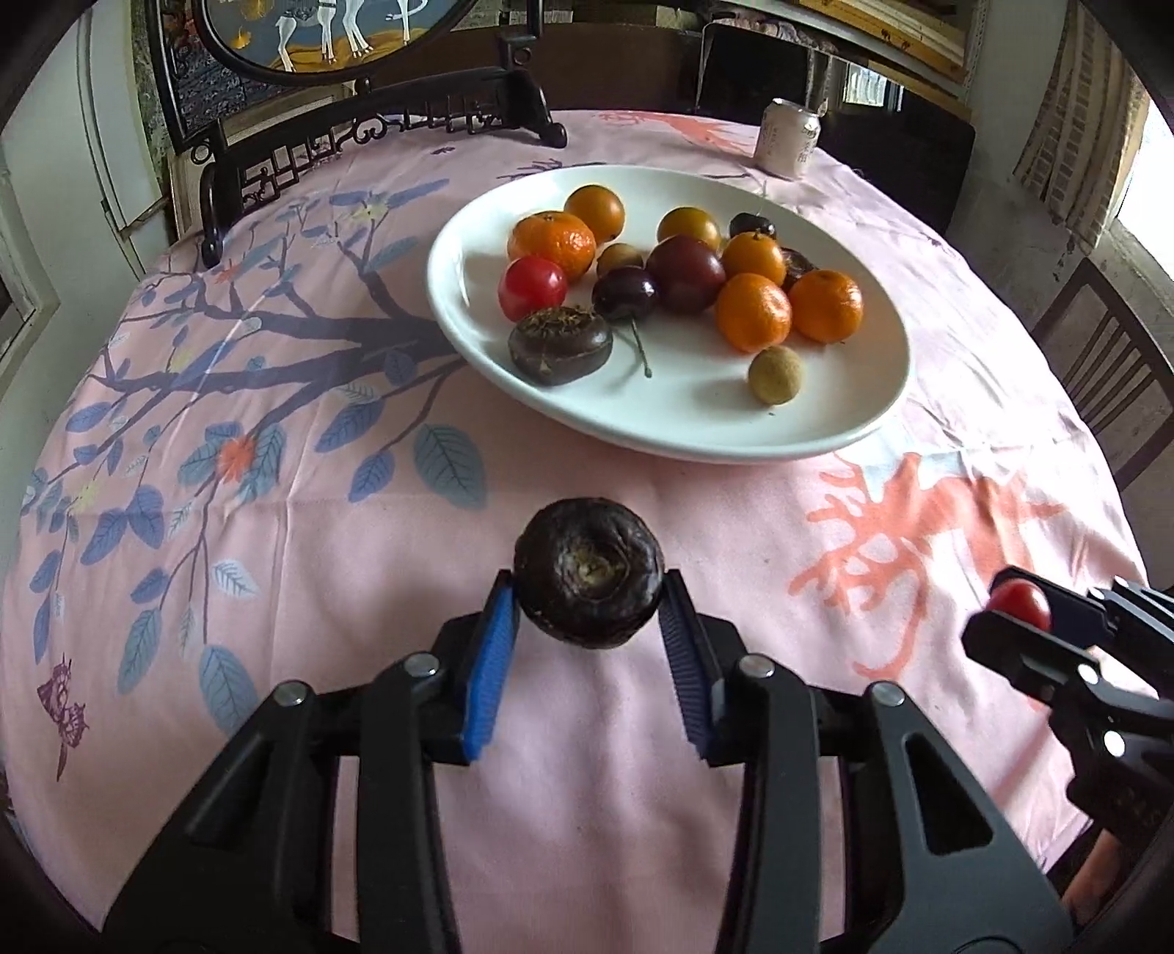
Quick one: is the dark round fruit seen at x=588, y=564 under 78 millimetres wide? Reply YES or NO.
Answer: YES
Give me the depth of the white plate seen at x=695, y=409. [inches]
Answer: 7.2 inches
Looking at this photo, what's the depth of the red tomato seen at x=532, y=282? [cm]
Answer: 18.4 centimetres
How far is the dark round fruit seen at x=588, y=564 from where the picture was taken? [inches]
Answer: 4.4 inches
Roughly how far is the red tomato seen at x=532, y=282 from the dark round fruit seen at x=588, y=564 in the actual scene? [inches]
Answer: 5.1 inches
